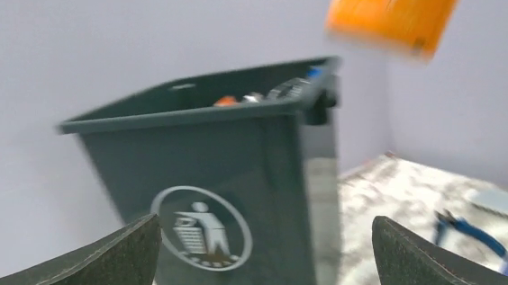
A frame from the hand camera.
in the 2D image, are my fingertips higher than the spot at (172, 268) Yes.
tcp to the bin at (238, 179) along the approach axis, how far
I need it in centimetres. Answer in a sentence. For the fingertips to be even with the bin at (238, 179), the arm must advance 16.3 cm.
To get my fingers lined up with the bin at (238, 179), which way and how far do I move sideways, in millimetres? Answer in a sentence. The lateral offset of the bin at (238, 179) from the gripper fingertips is 40 mm left.
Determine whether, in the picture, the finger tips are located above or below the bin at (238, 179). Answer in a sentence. The finger tips appear below the bin at (238, 179) in the picture.
